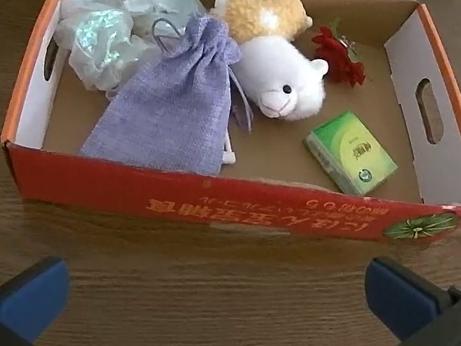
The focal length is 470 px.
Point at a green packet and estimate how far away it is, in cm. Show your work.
Location: (351, 151)
Edge pixels: (324, 124), (377, 187)
Size in pixels = sqrt((377 - 324)**2 + (187 - 124)**2) = 82 px
Real size ~ 6.6 cm
Distance from the camera = focal length * real size / size in pixels = 470 * 6.6 / 82 = 37.8 cm
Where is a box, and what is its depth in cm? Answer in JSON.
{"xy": [428, 127], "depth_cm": 38.8}
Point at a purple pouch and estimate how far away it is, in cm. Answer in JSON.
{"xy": [168, 109], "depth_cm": 32.1}
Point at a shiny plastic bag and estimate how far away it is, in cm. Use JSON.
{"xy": [113, 20], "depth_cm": 31.6}
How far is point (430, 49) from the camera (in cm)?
40.1
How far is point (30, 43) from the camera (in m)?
0.28
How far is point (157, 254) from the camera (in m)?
0.31
